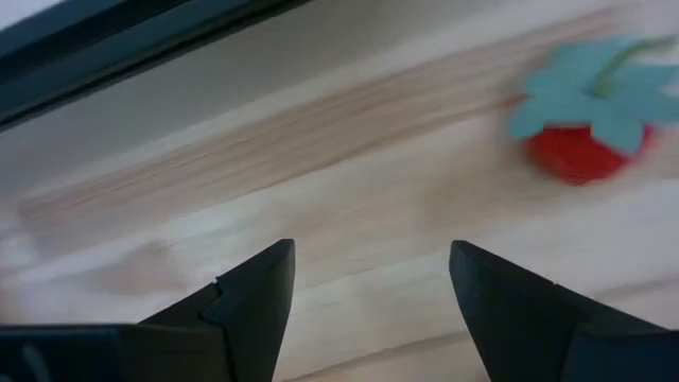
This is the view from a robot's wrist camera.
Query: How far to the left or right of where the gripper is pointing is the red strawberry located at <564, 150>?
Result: right 6.9 centimeters
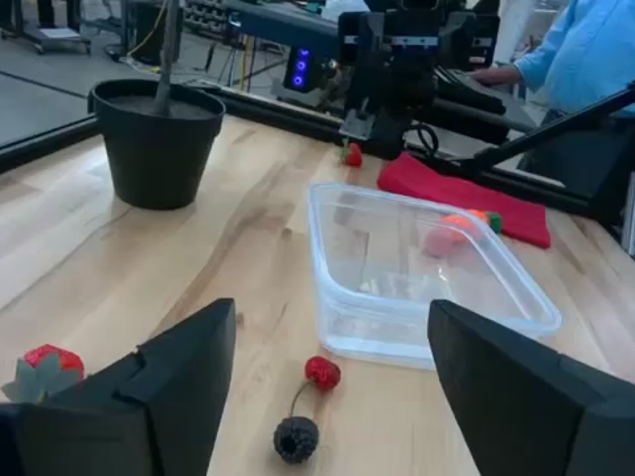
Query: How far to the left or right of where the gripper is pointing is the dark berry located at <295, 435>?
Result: left 1.0 centimeters
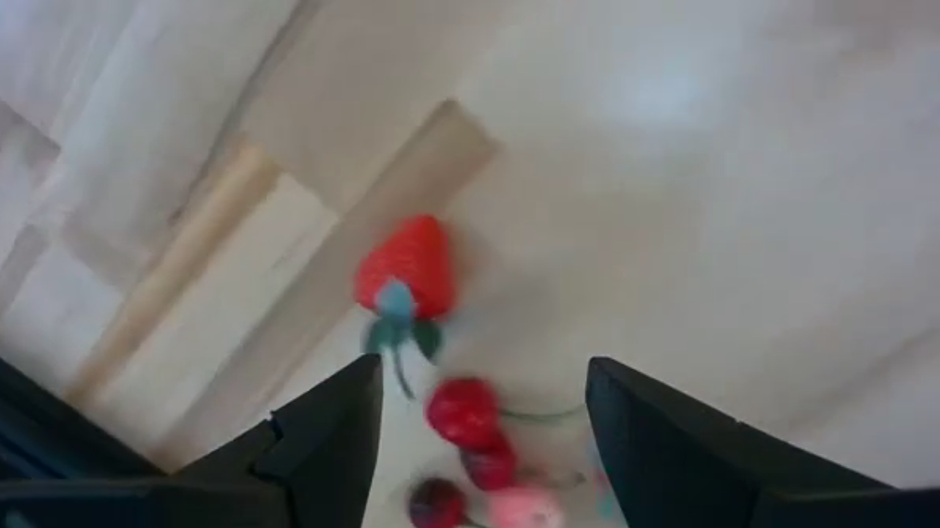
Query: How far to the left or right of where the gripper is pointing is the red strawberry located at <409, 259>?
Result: left 2.0 centimeters
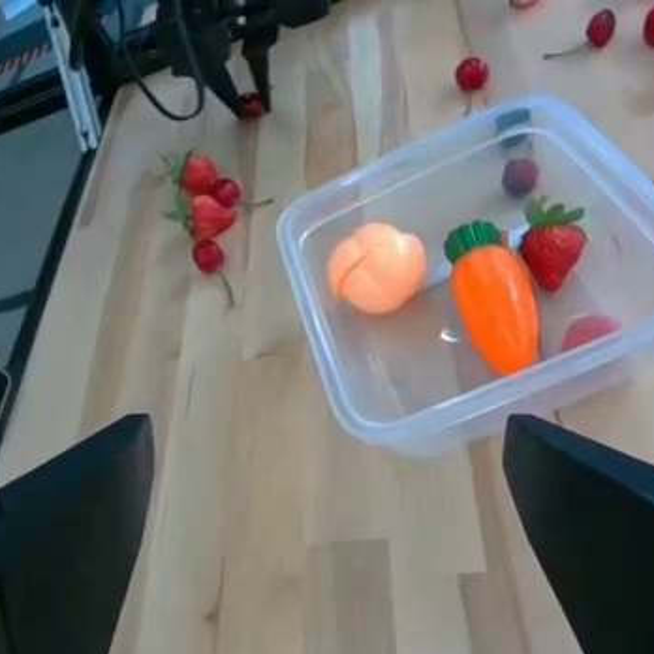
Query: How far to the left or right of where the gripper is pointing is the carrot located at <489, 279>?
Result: right 9.0 centimeters
